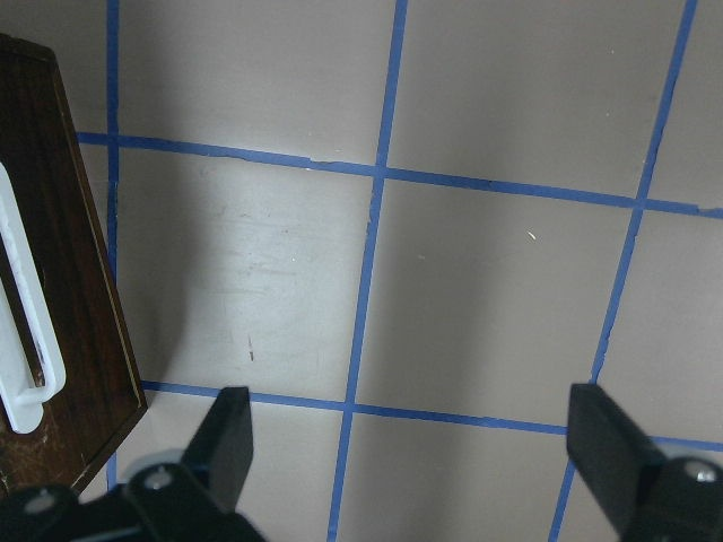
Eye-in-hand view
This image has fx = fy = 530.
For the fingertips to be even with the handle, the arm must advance 164 millimetres.
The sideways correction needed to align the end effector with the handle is 241 millimetres to the left.
